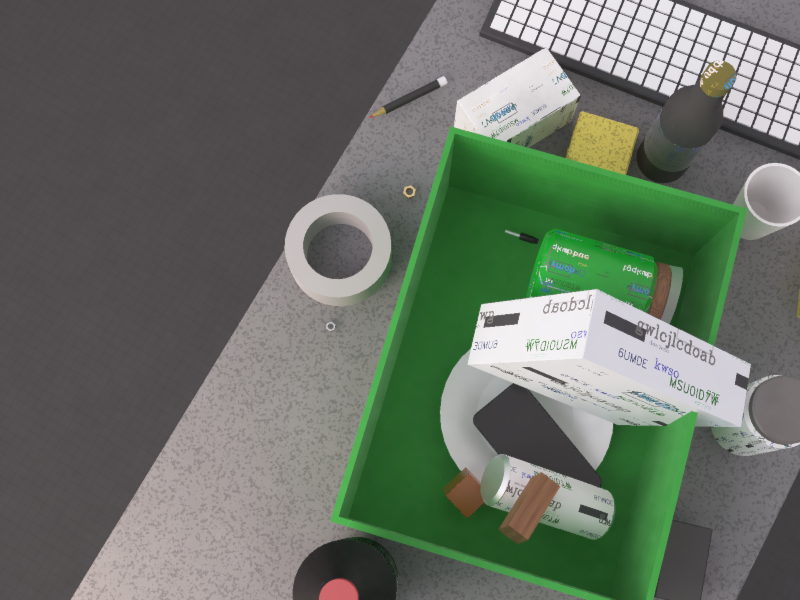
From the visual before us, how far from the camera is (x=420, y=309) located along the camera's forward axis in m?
1.18

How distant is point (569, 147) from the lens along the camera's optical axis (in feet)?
3.88

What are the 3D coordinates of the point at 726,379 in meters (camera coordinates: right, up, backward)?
(0.308, -0.075, -1.000)

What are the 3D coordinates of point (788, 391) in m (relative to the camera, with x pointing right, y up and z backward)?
(0.375, -0.088, -1.022)

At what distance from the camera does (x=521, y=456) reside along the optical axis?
1116 mm

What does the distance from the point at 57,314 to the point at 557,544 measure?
1118 mm

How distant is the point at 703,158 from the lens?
1221mm

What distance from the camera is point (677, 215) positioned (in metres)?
1.09

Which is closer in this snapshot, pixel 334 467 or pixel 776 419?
pixel 776 419

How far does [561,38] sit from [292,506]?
0.62 m

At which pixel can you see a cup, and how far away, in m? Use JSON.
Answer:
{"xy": [769, 200], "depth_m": 1.189}

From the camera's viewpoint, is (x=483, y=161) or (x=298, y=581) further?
(x=483, y=161)

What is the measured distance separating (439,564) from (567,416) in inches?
8.28

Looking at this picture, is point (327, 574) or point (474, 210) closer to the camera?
point (327, 574)

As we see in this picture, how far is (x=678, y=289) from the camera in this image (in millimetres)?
1108

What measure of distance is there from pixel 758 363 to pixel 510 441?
11.62 inches

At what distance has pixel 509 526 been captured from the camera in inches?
39.11

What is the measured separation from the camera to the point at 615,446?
3.774 ft
